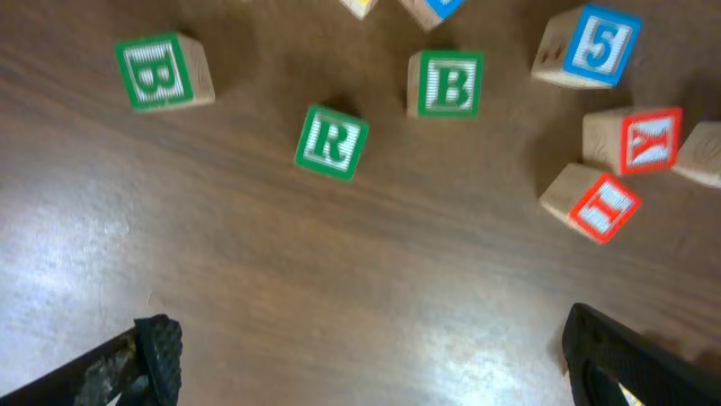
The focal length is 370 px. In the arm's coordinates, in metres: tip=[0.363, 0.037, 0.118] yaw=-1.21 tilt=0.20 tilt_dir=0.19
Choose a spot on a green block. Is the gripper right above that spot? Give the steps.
Green block: pixel (334, 137)
Going straight down, the gripper lands at: (352, 205)
Offset right in the picture ≈ -0.009 m
Offset up in the picture ≈ 0.043 m
Picture right, in the arm's axes = (cos(yaw), sin(yaw)) = (cos(-1.21), sin(-1.21)) = (0.353, -0.936)
Picture up, in the arm's axes = (-sin(yaw), cos(yaw)) = (0.936, 0.353)
Move = offset right × picture right + offset up × picture up = -0.009 × (0.353, -0.936) + 0.043 × (0.936, 0.353) = (0.037, 0.024) m
New position = tip + move = (0.363, 0.037) + (0.037, 0.024) = (0.400, 0.061) m
Length of the move = √(0.037² + 0.024²) = 0.044 m
Lined up (within 0.02 m)? 0.044 ≥ 0.02, so no
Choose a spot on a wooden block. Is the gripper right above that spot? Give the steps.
Wooden block: pixel (587, 199)
Going straight down, the gripper lands at: (352, 205)
Offset right in the picture ≈ 0.124 m
Offset up in the picture ≈ 0.011 m
Picture right, in the arm's axes = (cos(yaw), sin(yaw)) = (cos(-1.21), sin(-1.21)) = (0.353, -0.936)
Picture up, in the arm's axes = (-sin(yaw), cos(yaw)) = (0.936, 0.353)
Move = offset right × picture right + offset up × picture up = 0.124 × (0.353, -0.936) + 0.011 × (0.936, 0.353) = (0.054, -0.112) m
New position = tip + move = (0.363, 0.037) + (0.054, -0.112) = (0.417, -0.075) m
Length of the move = √(0.054² + (-0.112)²) = 0.124 m
Lined up (within 0.02 m)? 0.124 ≥ 0.02, so no
